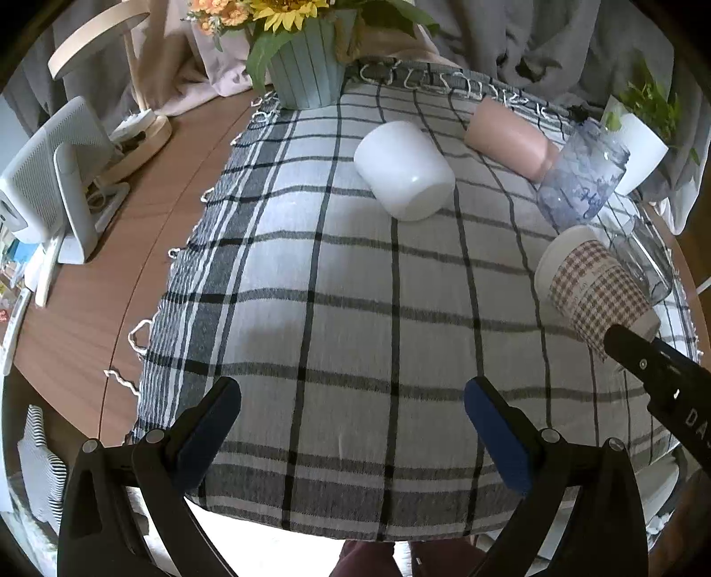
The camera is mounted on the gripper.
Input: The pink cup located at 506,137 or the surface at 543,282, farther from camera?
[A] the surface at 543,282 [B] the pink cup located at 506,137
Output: [B] the pink cup located at 506,137
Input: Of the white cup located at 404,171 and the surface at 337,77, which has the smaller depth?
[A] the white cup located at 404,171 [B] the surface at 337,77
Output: [A] the white cup located at 404,171
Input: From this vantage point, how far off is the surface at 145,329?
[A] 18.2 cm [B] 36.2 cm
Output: [A] 18.2 cm
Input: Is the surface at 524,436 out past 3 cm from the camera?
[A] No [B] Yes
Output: [B] Yes
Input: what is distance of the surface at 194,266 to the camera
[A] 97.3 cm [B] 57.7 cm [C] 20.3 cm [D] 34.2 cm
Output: [C] 20.3 cm
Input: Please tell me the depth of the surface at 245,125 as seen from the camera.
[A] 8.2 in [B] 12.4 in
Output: [B] 12.4 in
